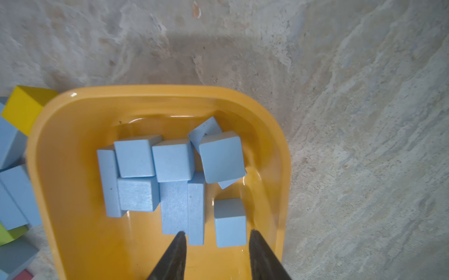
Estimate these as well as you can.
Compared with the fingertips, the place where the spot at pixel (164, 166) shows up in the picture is higher.
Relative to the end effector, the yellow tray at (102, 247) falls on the left.
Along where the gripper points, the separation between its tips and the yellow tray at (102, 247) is 3.0 cm.
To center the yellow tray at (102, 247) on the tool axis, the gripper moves 11.2 cm to the left and 5.9 cm down.
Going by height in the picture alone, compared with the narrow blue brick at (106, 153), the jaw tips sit lower.
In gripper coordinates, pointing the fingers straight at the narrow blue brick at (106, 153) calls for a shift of 9.5 cm to the left and 2.4 cm up.
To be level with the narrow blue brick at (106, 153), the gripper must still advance 5.3 cm.
